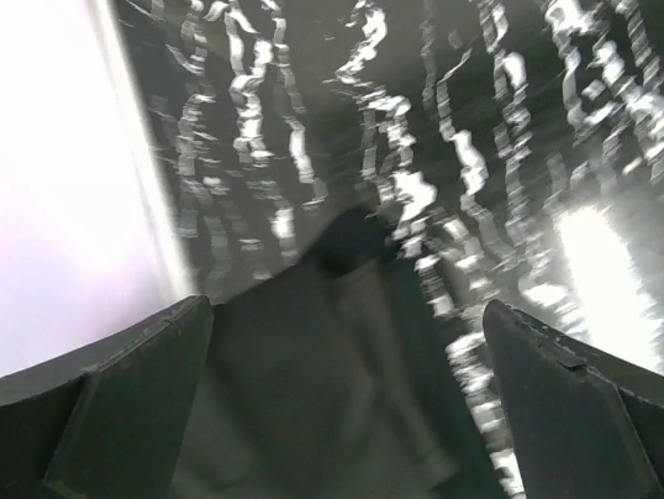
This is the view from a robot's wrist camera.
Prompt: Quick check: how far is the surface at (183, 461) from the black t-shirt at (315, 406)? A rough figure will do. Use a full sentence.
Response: The direct distance between the surface at (183, 461) and the black t-shirt at (315, 406) works out to 11 centimetres.

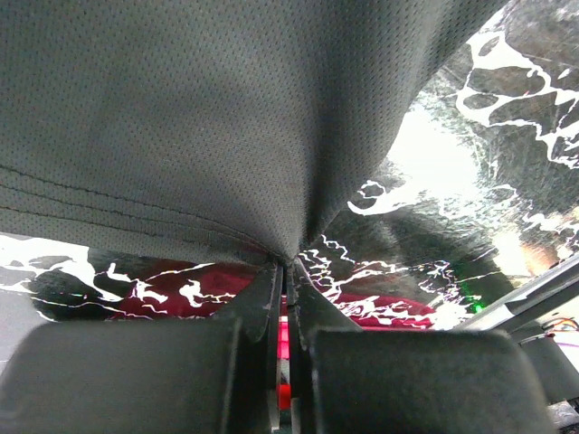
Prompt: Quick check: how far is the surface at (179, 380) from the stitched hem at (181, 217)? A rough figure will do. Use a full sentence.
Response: The direct distance between the surface at (179, 380) and the stitched hem at (181, 217) works out to 10 centimetres.

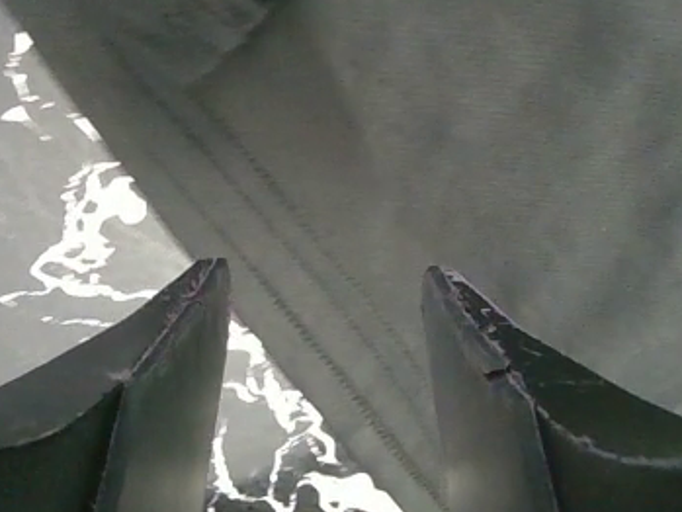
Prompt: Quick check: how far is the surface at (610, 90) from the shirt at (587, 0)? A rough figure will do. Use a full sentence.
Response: The direct distance between the surface at (610, 90) and the shirt at (587, 0) works out to 2 centimetres.

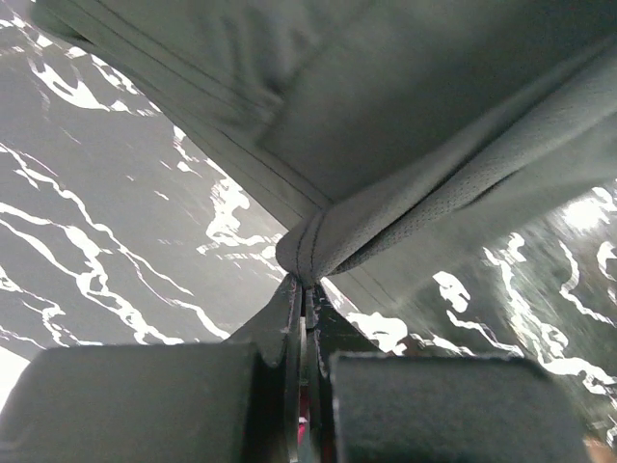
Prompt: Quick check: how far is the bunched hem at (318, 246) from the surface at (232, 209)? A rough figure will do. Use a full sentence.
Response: The direct distance between the bunched hem at (318, 246) and the surface at (232, 209) works out to 7 centimetres.

